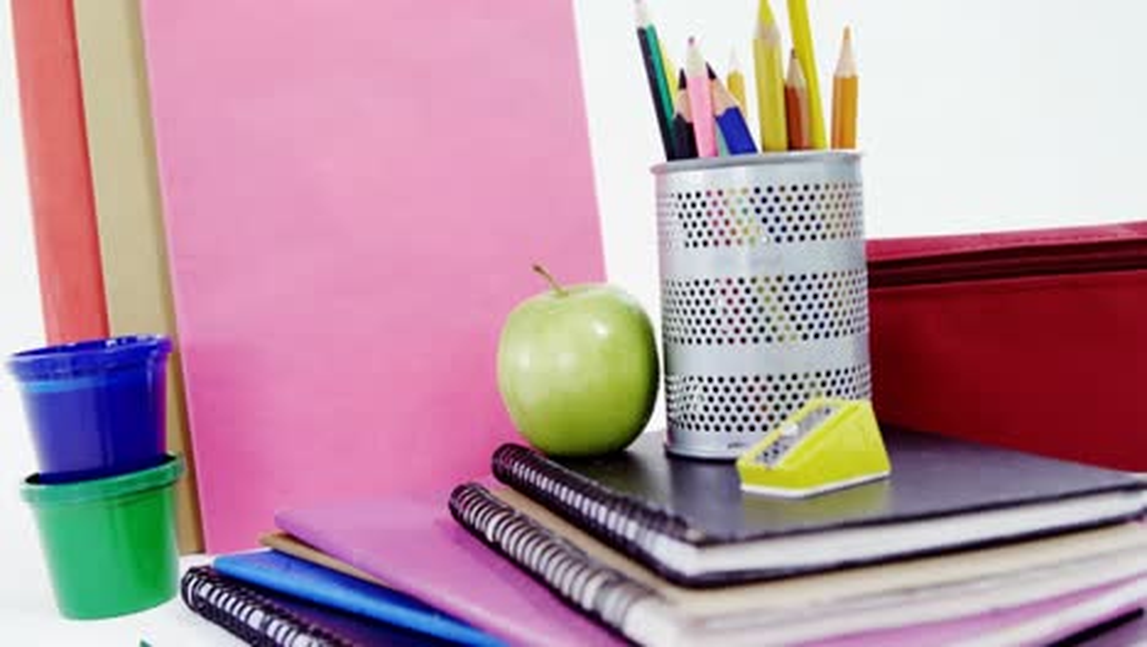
The breadth of the green plastic cup seen at (109, 540) is about 2.4 in.
Taking its longest dimension, the metal pencil holder measures about 4.1 in.
In real life, the stacked plastic cup seen at (101, 471) is about 3.8 in long.
